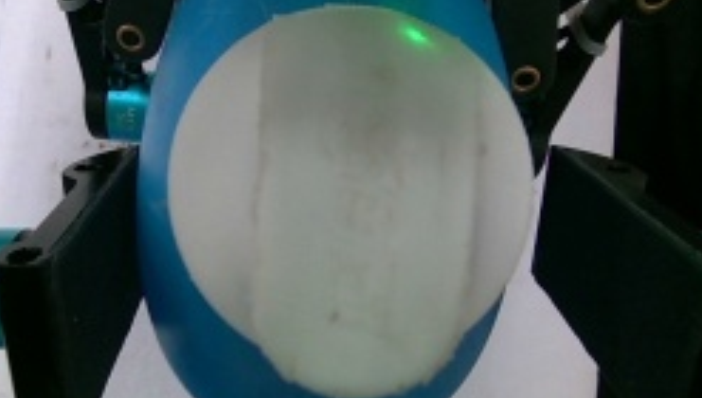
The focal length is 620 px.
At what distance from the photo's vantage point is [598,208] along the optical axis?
9.6cm

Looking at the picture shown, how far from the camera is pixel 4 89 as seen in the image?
27.7 centimetres

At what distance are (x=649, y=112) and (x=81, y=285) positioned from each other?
18.05 inches

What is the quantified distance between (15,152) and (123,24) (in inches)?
7.81

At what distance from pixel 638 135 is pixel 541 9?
15.56 inches

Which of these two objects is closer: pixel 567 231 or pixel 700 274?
pixel 700 274

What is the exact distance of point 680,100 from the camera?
1.472 ft

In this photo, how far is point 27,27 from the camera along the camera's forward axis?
0.279m

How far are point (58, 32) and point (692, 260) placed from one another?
286 mm

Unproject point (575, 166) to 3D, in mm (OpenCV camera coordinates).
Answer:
(36, -5, 104)

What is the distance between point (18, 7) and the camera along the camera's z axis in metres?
0.279

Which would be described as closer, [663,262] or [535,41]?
[663,262]

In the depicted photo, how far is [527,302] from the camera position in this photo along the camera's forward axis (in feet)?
1.003

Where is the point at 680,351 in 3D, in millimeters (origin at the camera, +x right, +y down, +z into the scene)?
(40, 18, 80)

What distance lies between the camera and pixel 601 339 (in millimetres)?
96

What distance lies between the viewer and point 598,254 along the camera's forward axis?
0.316ft

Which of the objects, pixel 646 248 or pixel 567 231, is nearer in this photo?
pixel 646 248

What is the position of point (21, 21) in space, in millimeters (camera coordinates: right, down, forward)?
(-159, -85, 279)

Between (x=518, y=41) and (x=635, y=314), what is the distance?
51mm

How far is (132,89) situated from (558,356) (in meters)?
0.247

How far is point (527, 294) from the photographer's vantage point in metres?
0.306
